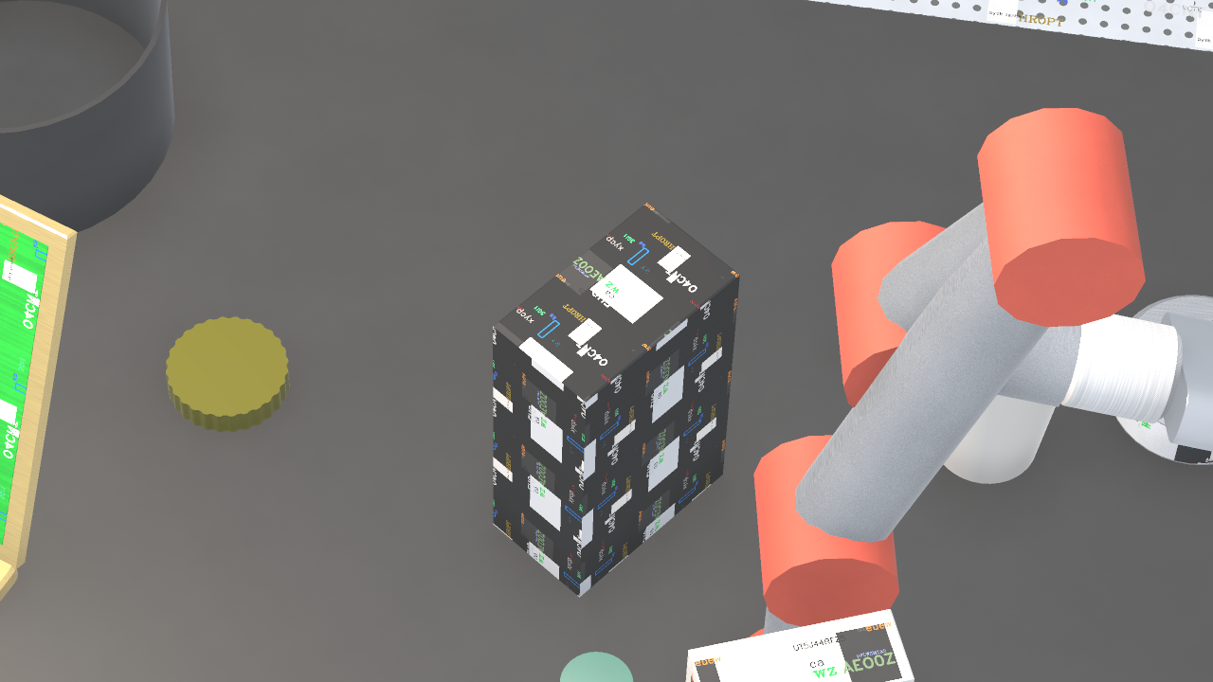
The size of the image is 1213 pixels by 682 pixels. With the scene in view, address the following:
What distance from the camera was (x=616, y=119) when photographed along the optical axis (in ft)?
6.683

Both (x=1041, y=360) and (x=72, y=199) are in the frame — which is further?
(x=72, y=199)

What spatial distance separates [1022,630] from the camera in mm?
1859

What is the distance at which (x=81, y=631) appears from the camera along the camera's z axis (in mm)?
1847

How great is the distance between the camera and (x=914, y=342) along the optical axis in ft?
5.156

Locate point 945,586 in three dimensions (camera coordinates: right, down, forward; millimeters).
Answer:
(164, 119, 1873)

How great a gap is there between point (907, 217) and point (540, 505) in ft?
0.956

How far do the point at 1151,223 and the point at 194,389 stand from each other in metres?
0.504

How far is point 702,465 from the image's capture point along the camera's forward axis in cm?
188.0

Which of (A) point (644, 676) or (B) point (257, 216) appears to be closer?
(A) point (644, 676)

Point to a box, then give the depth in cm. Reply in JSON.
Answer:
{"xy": [612, 397], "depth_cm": 174.8}

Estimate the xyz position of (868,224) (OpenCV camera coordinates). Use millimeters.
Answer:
(136, -60, 2000)

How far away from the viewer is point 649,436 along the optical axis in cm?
180.7

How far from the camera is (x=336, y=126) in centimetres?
203.0

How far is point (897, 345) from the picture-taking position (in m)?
1.591

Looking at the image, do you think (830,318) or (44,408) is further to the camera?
(830,318)

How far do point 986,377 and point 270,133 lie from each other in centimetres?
58.5

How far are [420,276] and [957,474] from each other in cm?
29.4
